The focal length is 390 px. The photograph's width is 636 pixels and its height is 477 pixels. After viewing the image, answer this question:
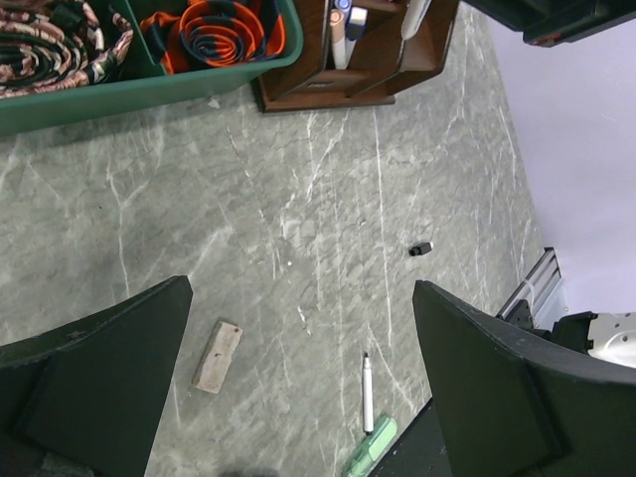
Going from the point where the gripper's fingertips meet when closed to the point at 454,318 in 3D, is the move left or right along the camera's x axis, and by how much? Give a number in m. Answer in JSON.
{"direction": "right", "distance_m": 0.043}

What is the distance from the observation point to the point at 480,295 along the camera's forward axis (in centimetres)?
60.7

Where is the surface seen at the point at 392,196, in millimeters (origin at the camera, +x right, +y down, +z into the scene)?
(94, -56, 485)

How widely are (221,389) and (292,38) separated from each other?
0.941 ft

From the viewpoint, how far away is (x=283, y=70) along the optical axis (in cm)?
32.6

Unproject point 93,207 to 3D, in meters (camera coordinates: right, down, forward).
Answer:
(-0.157, -0.024, 0.273)

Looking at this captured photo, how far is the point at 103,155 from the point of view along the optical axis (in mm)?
279

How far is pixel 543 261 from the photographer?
0.78 metres

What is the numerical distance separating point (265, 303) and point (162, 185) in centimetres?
13.6

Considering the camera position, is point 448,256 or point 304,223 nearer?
point 304,223

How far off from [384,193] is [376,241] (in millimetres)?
63

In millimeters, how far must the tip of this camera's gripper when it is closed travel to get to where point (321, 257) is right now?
255

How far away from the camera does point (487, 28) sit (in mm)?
694

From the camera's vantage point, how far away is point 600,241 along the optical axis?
744mm

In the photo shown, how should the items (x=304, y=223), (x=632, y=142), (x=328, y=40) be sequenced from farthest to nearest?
(x=632, y=142) > (x=304, y=223) > (x=328, y=40)

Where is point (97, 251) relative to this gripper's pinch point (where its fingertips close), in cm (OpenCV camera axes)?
(-14.8, -1.0, 12.3)

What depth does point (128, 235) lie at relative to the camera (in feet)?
0.94

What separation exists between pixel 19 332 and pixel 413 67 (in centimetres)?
39.4

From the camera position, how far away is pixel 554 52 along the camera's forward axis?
66.5 centimetres

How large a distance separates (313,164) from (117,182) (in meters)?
0.19

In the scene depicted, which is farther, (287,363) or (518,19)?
(287,363)

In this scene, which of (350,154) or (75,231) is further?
(350,154)

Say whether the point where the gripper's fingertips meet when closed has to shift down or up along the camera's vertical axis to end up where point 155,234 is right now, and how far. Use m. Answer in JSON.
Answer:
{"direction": "up", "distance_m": 0.023}

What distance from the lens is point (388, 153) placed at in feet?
1.59

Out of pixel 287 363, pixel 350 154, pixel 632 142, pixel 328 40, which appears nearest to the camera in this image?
pixel 328 40

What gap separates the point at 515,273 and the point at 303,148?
0.50m

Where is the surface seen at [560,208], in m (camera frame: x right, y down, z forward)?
(0.485, -0.065, 0.765)
